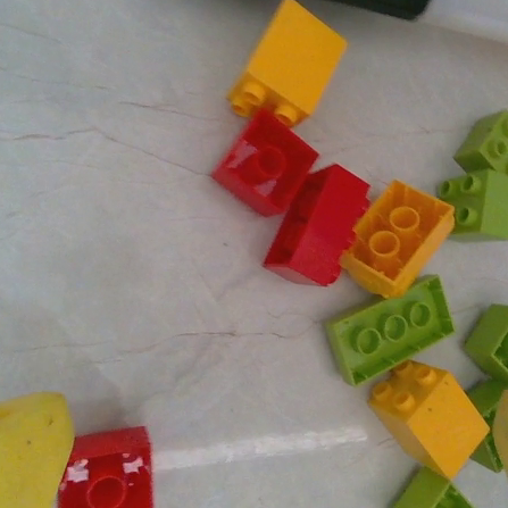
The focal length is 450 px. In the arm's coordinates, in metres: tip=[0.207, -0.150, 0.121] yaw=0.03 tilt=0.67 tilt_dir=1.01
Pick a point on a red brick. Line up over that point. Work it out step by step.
Red brick: pixel (106, 472)
Going straight down, the gripper lands at: (181, 350)
Error right in the image ≈ -0.030 m
Error up in the image ≈ -0.038 m
Image right, in the arm's axes = (cos(yaw), sin(yaw)) = (cos(0.03), sin(0.03)) = (1.000, 0.030)
Image up, in the arm's axes = (-sin(yaw), cos(yaw)) = (-0.030, 1.000)
Move = error right × image right + error up × image up = -0.030 × (1.000, 0.030) + (-0.038) × (-0.030, 1.000) = (-0.029, -0.039) m
New position = tip + move = (0.207, -0.150) + (-0.029, -0.039) = (0.178, -0.189) m
Length of the move = √((-0.029)² + (-0.039)²) = 0.049 m
Lined up already (within 0.02 m)? 0.049 ≥ 0.02, so no
